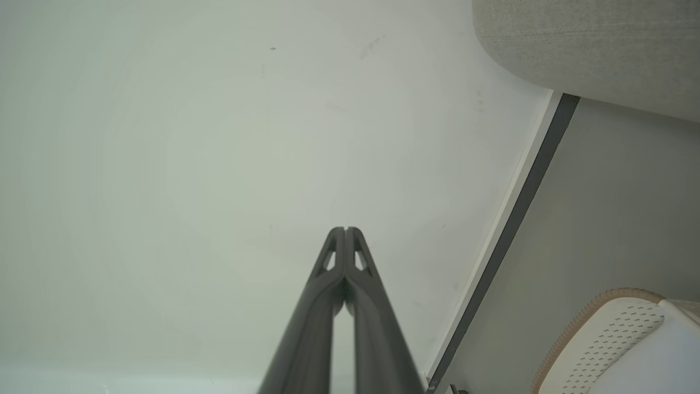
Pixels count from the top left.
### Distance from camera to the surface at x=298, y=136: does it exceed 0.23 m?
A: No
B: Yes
B

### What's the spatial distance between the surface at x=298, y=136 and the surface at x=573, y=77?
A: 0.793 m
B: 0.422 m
B

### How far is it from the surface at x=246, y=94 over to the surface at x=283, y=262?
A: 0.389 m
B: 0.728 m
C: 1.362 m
A

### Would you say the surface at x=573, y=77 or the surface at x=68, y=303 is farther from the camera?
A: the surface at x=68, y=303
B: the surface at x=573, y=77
A

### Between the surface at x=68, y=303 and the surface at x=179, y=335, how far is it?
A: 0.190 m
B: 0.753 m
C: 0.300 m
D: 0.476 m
C

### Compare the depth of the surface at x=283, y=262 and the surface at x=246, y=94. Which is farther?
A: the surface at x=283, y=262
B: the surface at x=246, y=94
A

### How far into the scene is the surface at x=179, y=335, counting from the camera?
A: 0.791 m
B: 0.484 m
A

